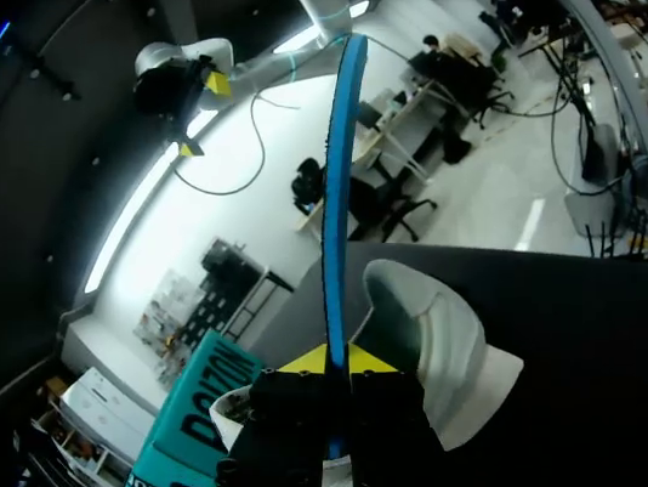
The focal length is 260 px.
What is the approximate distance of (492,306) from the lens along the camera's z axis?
0.592 feet

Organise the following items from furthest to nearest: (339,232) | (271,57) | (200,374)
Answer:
(271,57), (200,374), (339,232)

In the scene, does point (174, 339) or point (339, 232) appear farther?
point (174, 339)

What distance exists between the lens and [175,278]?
2829 millimetres

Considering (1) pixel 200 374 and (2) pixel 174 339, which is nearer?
(1) pixel 200 374

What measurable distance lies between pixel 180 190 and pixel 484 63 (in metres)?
4.71

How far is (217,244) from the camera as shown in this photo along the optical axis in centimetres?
257.2

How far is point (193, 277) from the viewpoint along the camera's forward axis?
286.6 cm

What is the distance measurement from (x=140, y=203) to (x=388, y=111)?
11.051 ft

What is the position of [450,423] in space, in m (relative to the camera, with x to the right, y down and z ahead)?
(0.078, 0.113, 0.117)

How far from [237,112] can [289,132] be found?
80.3cm

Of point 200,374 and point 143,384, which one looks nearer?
point 200,374

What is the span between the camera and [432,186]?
8.122ft

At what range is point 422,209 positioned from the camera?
231.4 cm

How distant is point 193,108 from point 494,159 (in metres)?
2.24

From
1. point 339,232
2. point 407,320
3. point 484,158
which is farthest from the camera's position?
point 484,158

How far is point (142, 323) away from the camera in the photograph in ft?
8.98

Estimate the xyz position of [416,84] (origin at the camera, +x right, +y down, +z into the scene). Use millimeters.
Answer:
(1422, -2528, 3291)

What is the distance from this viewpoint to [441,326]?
119 mm

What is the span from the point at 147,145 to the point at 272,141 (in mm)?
1646

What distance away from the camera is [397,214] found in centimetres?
223.8

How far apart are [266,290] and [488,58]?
4.88 m

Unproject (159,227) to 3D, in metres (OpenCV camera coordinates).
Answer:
(-2.129, -0.214, 2.821)
